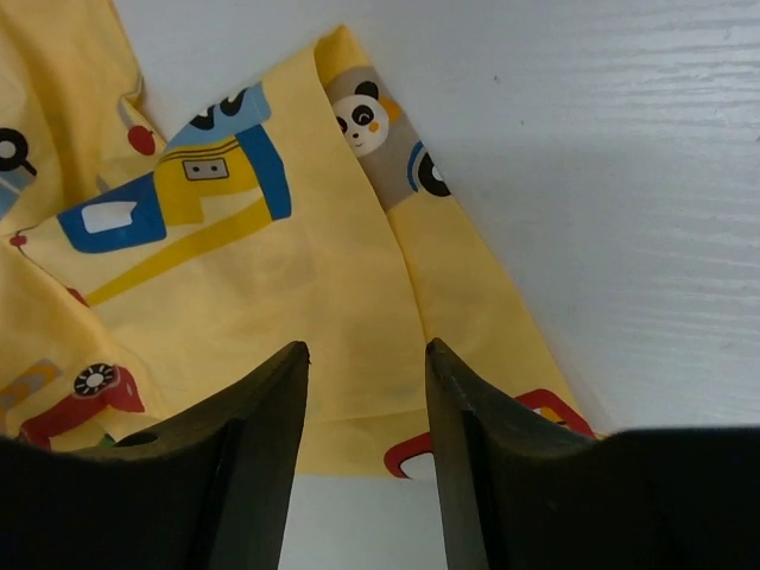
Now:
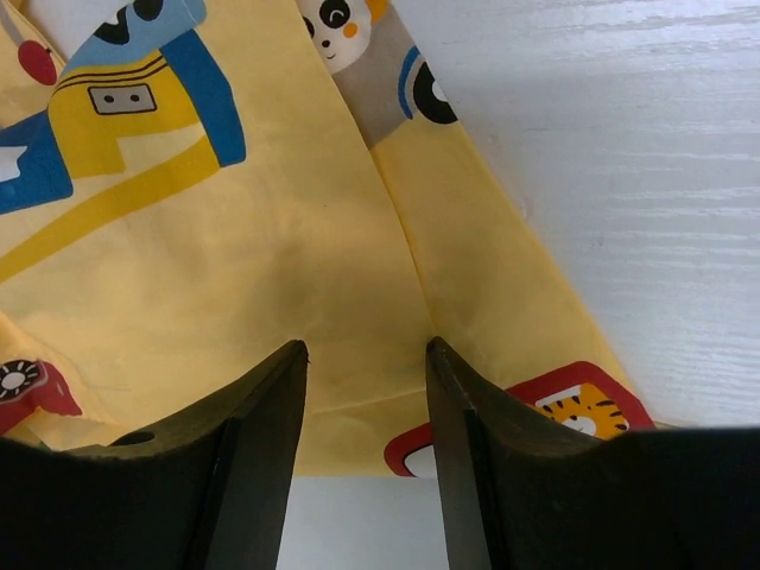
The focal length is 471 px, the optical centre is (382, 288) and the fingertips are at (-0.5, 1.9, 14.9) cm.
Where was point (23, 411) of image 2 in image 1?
[97, 407]
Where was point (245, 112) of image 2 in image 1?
[292, 181]
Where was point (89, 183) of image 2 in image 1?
[178, 229]
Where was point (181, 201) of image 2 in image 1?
[242, 245]
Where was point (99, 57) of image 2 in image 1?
[191, 139]
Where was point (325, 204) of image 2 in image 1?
[349, 251]
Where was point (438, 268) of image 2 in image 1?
[436, 306]
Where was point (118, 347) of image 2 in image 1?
[183, 354]
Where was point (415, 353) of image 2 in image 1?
[413, 374]
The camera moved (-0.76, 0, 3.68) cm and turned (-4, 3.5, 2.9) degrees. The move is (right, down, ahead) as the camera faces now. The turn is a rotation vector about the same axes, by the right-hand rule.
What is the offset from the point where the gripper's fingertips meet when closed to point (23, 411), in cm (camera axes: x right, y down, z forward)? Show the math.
In image 1: (97, 407)
Lens distortion: small
With the camera's turn undone = (97, 407) rotated by (4, -3.5, -2.9) degrees = (67, 392)
Shift in x = 67 - 23 = 44 px
Pixels from centre = 67 - 382 = -315 px
Depth = (focal length · move right - pixels from centre · move ahead) / shift = (471 · (-0.76) - (-315) · 3.68) / 44 = (-357.96 - (-1159.2)) / 44 = 801.24 / 44 = 18.2 cm
Right of the camera ≈ -14.1 cm
Down from the camera ≈ 4.8 cm
From the fingertips = (right, down, depth) - fingertips = (-14.1, 4.8, 18.2) - (-0.5, 1.9, 14.9) = (-13.6, 2.9, 3.3) cm
Would closing now pinch that exact spot? no
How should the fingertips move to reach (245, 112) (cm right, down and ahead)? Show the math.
In image 1: (292, 181)
Lens distortion: small
With the camera's turn undone = (292, 181) rotated by (4, -3.5, -2.9) degrees = (253, 150)
Shift in y = 150 - 112 = 38 px
Pixels from centre = 150 - 288 = -138 px
Depth = (focal length · move down - pixels from centre · move ahead) / shift = (471 · 0 - (-138) · 3.68) / 38 = (0 - (-507.84)) / 38 = 507.84 / 38 = 13.4 cm
Right of the camera = (x - centre x) · depth / focal length = (245 - 382) · 13.4 / 471 = -3.9 cm
Down from the camera = (y - centre y) · depth / focal length = (112 - 288) · 13.4 / 471 = -5.0 cm
From the fingertips = (right, down, depth) - fingertips = (-3.9, -5.0, 13.4) - (-0.5, 1.9, 14.9) = (-3.4, -6.9, -1.5) cm
Would closing now pinch that exact spot? no
